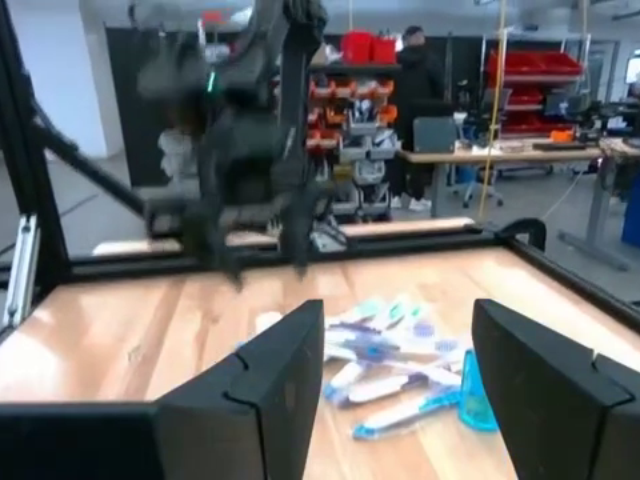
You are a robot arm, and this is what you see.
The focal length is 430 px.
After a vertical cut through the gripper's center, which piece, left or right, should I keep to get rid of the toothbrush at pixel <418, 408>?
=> left
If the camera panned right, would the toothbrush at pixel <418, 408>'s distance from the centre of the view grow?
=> no
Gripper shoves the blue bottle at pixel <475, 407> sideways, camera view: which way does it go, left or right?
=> right
